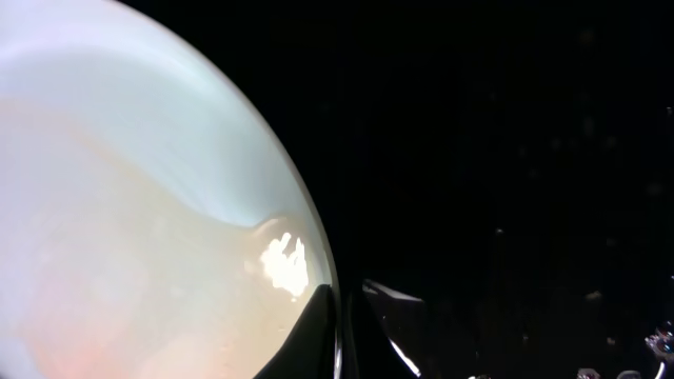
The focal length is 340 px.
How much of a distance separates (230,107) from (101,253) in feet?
0.225

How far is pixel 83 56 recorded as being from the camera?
4.04 inches

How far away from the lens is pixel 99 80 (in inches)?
4.07

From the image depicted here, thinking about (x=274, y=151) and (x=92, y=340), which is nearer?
(x=274, y=151)

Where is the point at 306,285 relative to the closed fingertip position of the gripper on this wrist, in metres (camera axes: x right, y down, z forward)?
(-0.008, -0.004, 0.012)

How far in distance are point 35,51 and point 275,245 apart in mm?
96

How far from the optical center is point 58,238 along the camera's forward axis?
117mm

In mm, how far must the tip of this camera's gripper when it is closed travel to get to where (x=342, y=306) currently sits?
14

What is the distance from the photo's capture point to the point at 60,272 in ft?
0.391

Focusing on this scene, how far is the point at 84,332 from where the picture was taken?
12.2cm

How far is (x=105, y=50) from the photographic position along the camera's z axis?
10.1 centimetres

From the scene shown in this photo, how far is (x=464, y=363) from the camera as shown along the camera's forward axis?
0.351 feet

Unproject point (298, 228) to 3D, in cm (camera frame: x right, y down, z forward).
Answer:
(-1.1, 1.3, 10.5)

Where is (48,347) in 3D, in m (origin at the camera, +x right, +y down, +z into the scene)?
(-0.106, 0.059, 0.126)

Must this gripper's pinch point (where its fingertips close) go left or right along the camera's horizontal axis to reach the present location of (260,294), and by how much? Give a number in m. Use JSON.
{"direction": "left", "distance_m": 0.023}

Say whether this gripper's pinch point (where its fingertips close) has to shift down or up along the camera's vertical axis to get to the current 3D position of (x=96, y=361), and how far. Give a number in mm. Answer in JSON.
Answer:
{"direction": "down", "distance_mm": 29}

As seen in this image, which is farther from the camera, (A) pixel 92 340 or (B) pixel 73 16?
(A) pixel 92 340

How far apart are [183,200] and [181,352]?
0.054 m

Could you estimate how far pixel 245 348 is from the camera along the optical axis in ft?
0.372

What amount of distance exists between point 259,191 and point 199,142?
0.076 ft

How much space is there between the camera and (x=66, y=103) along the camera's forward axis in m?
0.107

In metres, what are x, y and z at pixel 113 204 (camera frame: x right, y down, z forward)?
(-0.073, 0.006, 0.112)

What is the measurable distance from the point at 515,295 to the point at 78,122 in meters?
0.144

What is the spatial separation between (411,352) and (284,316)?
42 millimetres
